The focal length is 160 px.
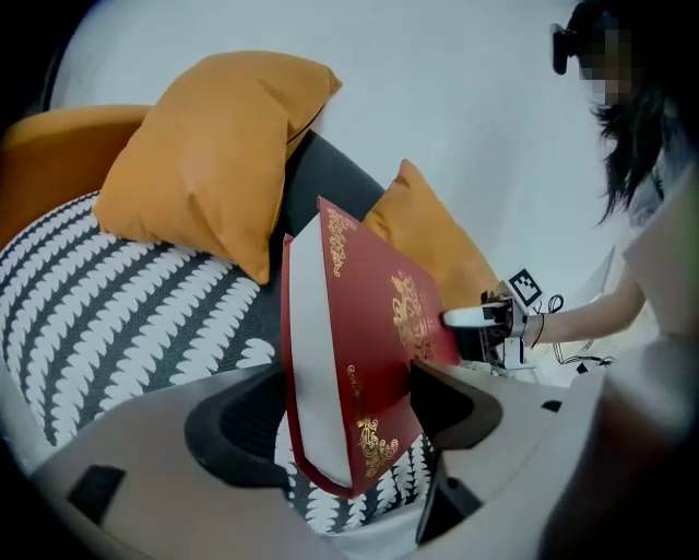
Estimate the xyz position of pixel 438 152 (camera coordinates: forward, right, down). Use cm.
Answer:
(37.4, 26.0, -37.8)

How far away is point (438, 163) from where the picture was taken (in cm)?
39.3

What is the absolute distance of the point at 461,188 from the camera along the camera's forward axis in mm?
429

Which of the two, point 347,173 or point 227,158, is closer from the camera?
point 227,158

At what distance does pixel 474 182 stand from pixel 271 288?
2.176ft

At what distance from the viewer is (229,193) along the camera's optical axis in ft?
0.540

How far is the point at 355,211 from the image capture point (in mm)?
407

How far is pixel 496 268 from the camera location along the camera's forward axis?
0.603 m

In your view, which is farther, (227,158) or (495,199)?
(495,199)

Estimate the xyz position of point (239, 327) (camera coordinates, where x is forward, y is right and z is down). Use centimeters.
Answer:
(22.1, -16.8, 7.0)

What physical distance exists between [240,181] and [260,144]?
66mm

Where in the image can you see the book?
(360, 362)

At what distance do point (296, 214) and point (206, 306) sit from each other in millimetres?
297

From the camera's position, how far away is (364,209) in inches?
15.89

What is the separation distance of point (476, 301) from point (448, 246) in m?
0.200

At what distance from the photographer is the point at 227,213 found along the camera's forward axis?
0.170 m

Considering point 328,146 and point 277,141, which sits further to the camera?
point 328,146

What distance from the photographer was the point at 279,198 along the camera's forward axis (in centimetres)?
24.1
